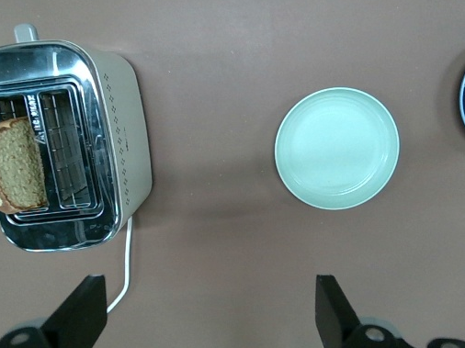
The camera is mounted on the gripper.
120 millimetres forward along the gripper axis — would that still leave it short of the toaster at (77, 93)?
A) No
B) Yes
B)
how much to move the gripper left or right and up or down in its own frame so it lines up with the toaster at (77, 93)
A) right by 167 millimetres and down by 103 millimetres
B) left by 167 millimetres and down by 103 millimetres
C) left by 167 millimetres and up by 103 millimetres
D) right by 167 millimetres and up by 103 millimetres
C)
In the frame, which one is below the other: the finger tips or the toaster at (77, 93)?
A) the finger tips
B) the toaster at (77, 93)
A)
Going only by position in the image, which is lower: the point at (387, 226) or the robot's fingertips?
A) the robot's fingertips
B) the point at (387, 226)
A)
